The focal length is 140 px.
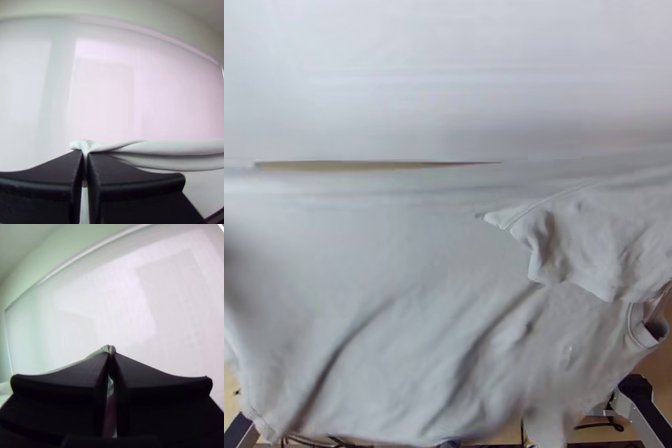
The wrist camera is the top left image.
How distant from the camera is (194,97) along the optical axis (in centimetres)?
77.2

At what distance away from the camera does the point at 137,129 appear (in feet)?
2.20

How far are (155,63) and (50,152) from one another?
0.70 meters

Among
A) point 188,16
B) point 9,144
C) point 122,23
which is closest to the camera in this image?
point 9,144

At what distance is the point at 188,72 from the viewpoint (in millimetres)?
780

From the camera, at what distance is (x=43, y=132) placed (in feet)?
1.89

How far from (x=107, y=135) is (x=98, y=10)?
2.356 feet

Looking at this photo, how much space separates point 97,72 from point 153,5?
715 mm

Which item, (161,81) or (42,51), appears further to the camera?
(161,81)

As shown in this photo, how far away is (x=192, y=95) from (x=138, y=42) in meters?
0.44

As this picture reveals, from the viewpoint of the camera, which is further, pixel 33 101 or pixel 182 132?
pixel 182 132

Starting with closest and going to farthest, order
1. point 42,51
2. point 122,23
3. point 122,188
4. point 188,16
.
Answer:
1. point 122,188
2. point 42,51
3. point 122,23
4. point 188,16

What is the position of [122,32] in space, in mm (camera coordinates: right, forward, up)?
(78, 712, 439)

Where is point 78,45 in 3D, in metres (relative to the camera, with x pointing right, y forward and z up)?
(-0.156, 0.654, 0.338)

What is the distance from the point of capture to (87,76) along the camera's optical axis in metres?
0.65

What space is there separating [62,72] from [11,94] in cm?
27.4

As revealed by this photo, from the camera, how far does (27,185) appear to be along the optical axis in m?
0.03

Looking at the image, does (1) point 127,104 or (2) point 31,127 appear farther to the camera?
(1) point 127,104

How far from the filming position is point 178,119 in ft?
2.39

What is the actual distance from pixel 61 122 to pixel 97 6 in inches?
28.49

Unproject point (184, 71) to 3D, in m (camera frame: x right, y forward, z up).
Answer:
(0.450, 0.772, 0.238)

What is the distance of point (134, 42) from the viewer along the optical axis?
2.355 feet

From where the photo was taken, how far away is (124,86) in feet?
2.22
